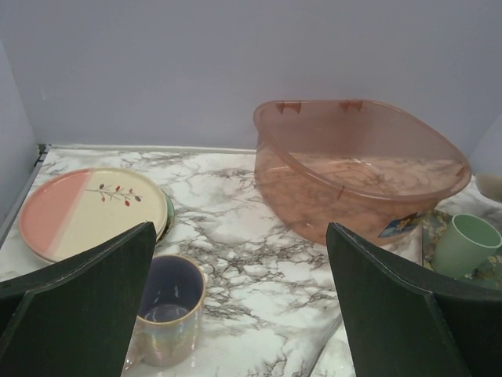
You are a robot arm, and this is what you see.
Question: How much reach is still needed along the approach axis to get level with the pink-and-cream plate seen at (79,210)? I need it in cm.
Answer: Approximately 20.8 centimetres.

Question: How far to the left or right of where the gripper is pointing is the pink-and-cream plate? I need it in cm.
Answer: Left: 26.9 centimetres.

